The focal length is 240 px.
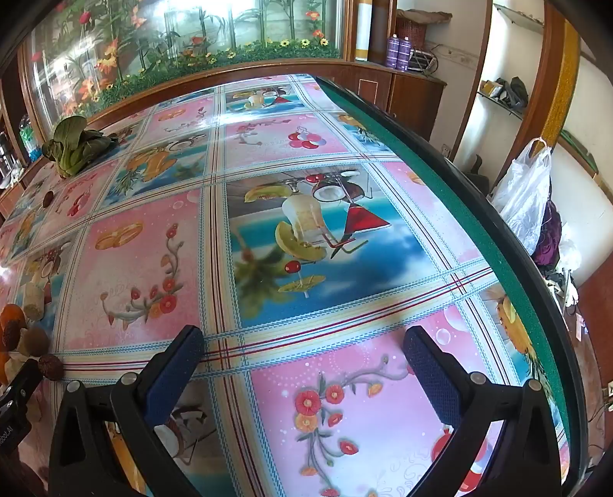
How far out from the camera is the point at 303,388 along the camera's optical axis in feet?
0.314

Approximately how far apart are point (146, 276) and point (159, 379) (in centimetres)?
9.2

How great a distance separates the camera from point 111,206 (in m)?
0.178

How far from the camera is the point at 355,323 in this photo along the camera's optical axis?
0.383 ft

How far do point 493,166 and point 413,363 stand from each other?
131.1 cm

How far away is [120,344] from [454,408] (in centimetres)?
16.8

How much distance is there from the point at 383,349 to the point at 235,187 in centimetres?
16.1

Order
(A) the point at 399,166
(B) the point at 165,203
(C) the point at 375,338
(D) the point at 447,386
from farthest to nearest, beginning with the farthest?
(A) the point at 399,166, (B) the point at 165,203, (C) the point at 375,338, (D) the point at 447,386

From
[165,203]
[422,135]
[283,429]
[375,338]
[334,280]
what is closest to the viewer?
[283,429]

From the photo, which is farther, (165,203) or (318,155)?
(318,155)

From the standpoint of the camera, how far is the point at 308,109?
0.316 meters

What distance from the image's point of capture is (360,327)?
4.54 inches

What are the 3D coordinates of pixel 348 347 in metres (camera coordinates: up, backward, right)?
(-0.049, -0.109, 0.021)

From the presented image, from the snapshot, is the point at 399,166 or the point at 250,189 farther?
the point at 399,166

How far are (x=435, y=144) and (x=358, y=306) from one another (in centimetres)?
159.7

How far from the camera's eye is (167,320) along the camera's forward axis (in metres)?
0.114

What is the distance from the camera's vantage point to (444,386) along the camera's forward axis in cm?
6.5

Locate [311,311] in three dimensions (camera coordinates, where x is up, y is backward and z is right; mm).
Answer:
(-33, -121, 3)

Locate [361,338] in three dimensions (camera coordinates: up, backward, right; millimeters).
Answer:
(-45, -112, 28)

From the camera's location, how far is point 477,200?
170mm

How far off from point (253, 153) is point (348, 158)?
95mm

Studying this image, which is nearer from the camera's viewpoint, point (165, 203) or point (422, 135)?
point (165, 203)

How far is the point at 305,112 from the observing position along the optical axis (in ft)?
0.995
